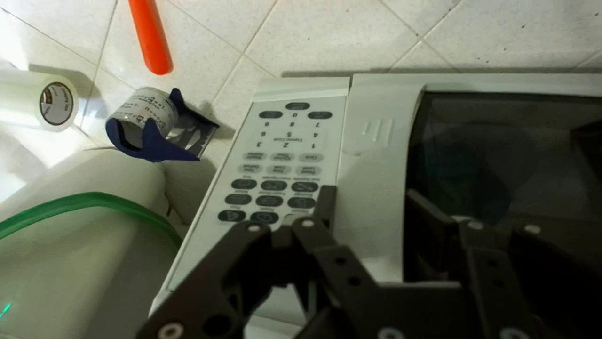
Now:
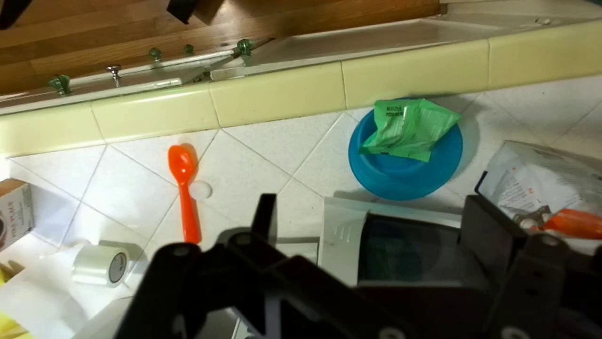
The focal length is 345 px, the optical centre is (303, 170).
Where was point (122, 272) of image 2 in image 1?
[70, 112]
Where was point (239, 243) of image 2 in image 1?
on the gripper
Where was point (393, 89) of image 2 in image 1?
out of view
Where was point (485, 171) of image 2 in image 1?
out of view
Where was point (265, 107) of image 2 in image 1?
out of view
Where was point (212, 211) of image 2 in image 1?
[183, 16]
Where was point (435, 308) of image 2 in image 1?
on the gripper
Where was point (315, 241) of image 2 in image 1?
[346, 76]
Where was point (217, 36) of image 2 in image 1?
out of view
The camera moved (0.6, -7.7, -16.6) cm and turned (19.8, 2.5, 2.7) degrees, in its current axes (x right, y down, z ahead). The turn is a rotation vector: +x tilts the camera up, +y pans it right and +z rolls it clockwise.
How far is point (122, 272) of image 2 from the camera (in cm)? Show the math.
Same point in image 1: (70, 112)
Lens distortion: small
Corrected for the turn = (70, 112) rotated by (-19.8, -2.5, -2.7) degrees = (46, 244)
Shift in x = 46 - 122 = -76 px
Pixels from centre = 46 - 303 = -257 px
Depth = (focal length * move right - pixels from centre * move ahead) / shift = (345 * 0.6 - (-257) * (-16.6)) / (-76) = (207 - 4266.2) / (-76) = -4059.2 / (-76) = 53.4 cm
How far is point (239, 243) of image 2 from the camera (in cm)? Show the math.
Same point in image 1: it moves with the camera, so can't triangulate
Estimated depth ≈ 11.3 cm
